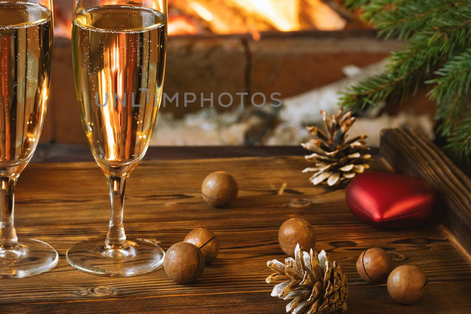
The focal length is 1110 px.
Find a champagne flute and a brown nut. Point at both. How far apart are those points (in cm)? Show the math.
Champagne flute: pixel (6, 101), depth ≈ 67.2 cm
Brown nut: pixel (184, 263), depth ≈ 68.3 cm
Offset across the image ≈ 14.6 cm
Depth offset = 68.3 − 67.2 = 1.1 cm
Total distance = √(offset across the image² + depth offset²) = √(14.6² + 1.1²) = 14.6 cm
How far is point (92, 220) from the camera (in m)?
0.77
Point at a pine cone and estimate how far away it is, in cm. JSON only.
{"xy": [336, 150], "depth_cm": 84.1}
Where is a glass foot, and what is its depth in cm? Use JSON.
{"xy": [8, 258], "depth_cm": 71.4}
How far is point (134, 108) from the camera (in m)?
0.67
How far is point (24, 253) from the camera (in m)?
0.72
